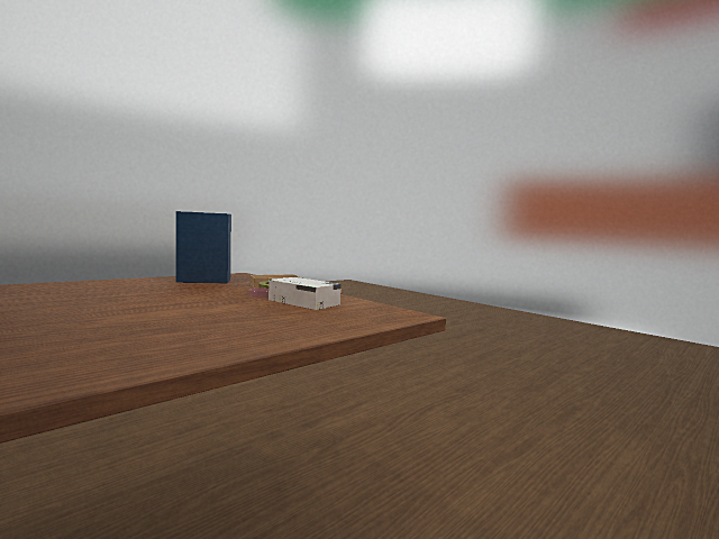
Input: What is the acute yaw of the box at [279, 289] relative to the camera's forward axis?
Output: 54 deg
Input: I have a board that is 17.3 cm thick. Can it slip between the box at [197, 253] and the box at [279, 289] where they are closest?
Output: yes
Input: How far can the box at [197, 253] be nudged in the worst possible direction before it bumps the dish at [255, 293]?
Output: 21.4 cm
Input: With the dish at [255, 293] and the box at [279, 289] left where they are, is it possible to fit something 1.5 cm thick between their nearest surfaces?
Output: yes
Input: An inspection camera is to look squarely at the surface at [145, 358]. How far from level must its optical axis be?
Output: 90 deg
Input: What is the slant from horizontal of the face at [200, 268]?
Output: 90 deg
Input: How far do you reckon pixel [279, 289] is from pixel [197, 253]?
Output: 39.2 cm
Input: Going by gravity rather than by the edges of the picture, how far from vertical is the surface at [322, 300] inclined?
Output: 0 deg
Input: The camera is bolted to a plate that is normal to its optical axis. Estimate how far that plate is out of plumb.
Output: 6 deg
